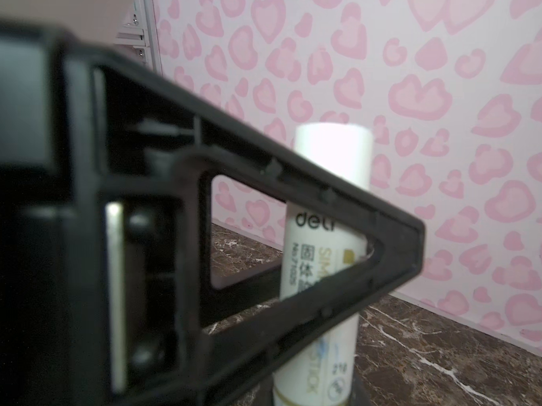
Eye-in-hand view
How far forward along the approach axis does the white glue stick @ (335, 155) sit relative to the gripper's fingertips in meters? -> 0.008 metres
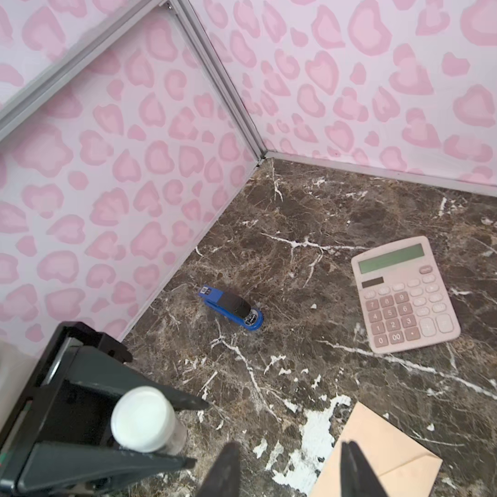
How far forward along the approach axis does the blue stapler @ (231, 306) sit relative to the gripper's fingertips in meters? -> 0.372 metres
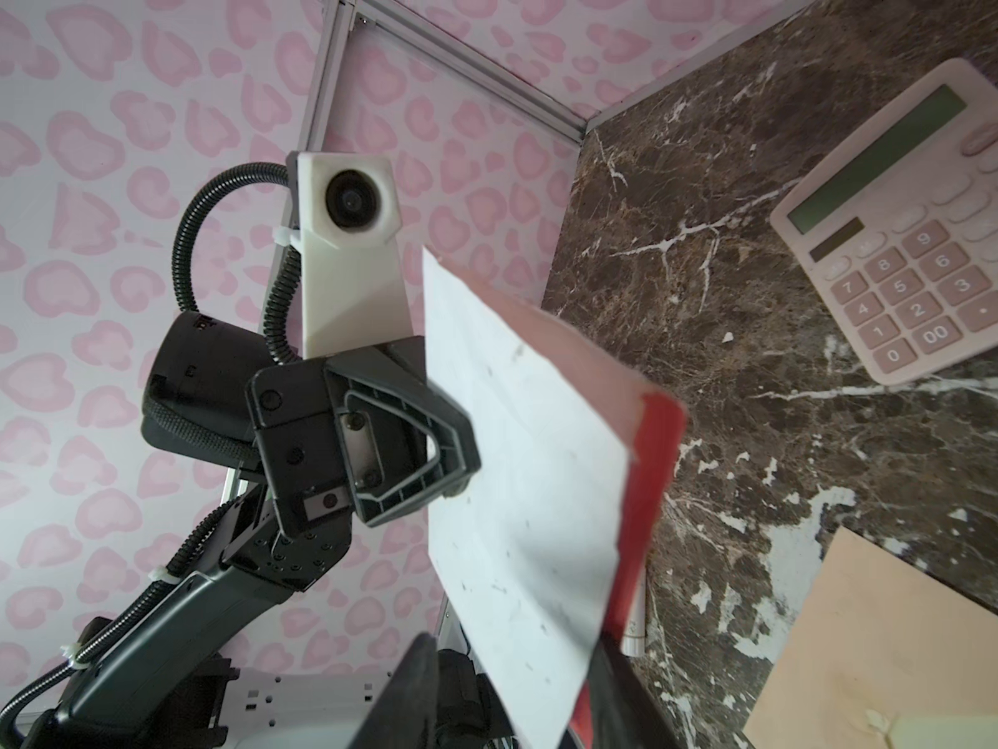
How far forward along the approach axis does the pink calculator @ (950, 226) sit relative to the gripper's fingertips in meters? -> 0.190 metres
